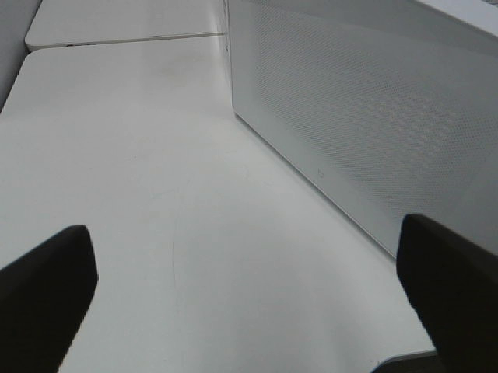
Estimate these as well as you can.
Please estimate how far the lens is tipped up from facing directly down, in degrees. Around 40 deg.
